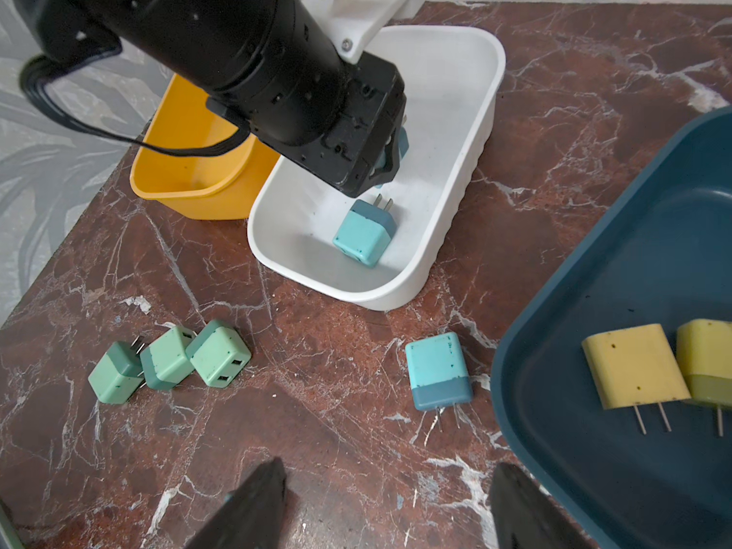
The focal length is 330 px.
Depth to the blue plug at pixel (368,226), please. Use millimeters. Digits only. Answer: 287
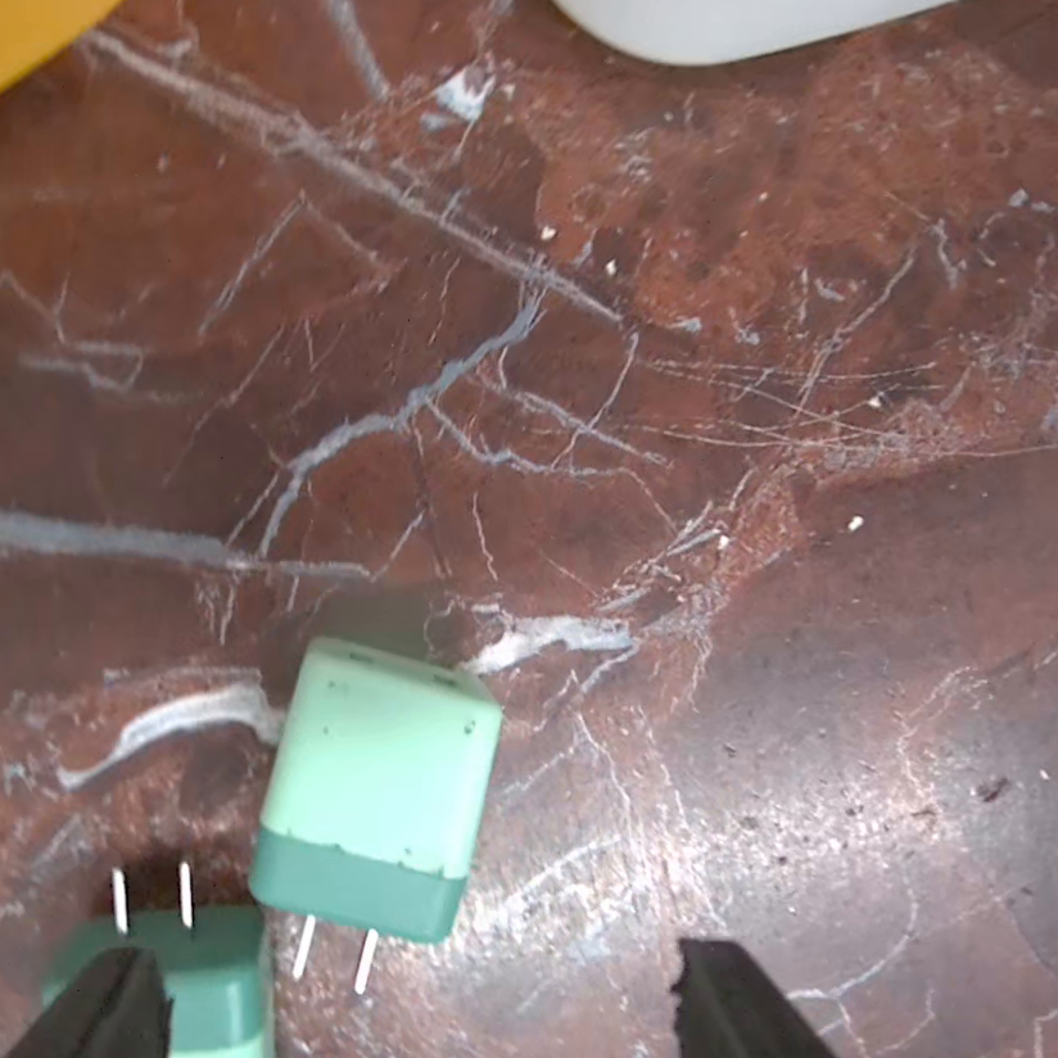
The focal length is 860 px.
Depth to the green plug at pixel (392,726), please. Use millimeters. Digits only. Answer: 162
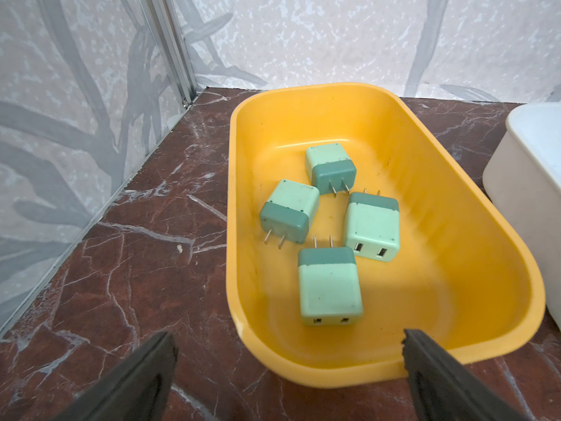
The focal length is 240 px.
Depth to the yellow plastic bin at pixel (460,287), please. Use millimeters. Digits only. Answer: 163
